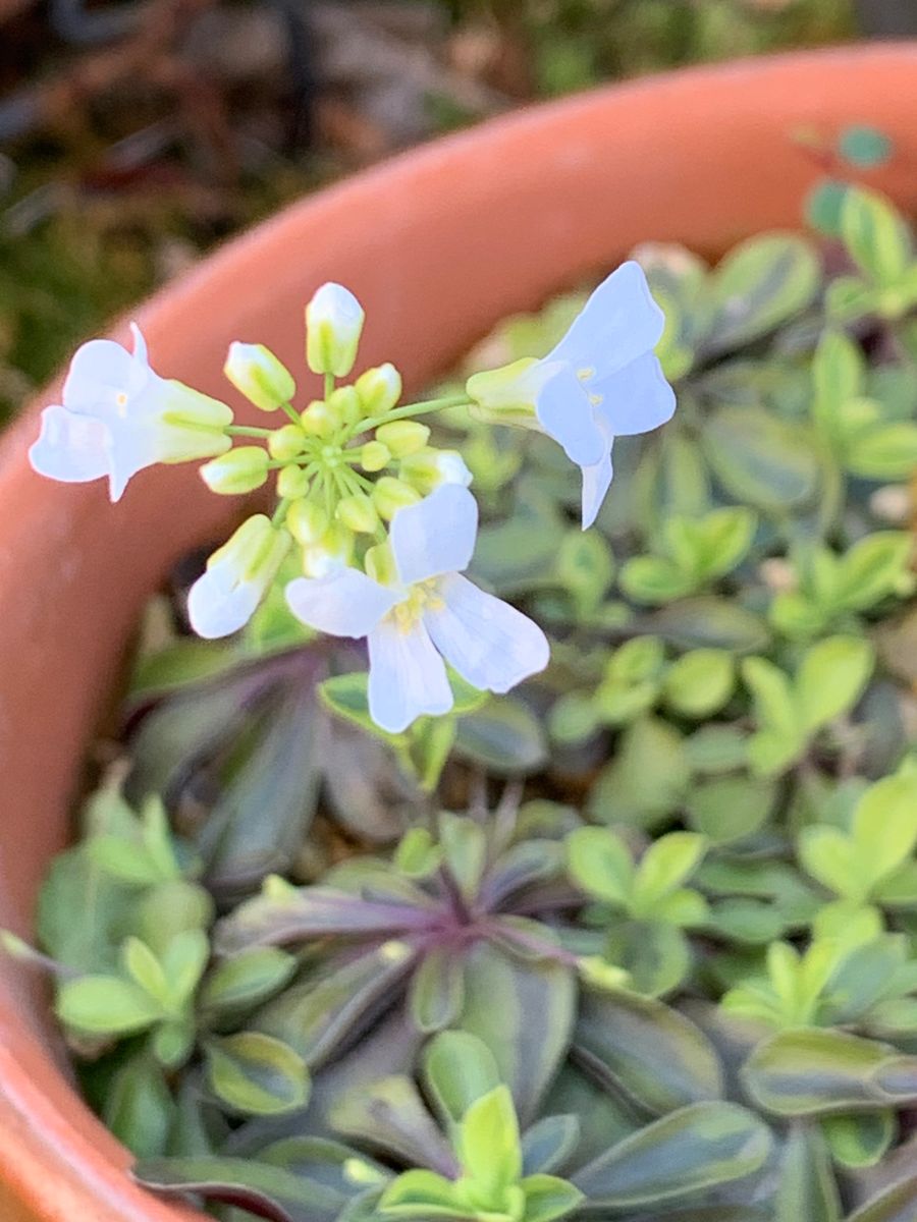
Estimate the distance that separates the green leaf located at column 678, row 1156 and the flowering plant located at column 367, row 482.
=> 5.4 centimetres.
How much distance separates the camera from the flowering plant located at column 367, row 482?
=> 12.5 centimetres.
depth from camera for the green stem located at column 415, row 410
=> 12.1 centimetres.
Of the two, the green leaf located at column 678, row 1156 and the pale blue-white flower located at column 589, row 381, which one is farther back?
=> The green leaf.
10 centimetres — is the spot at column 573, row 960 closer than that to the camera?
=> No.
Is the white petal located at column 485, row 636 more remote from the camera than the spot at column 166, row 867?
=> No.
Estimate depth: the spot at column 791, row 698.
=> 17.0 centimetres.
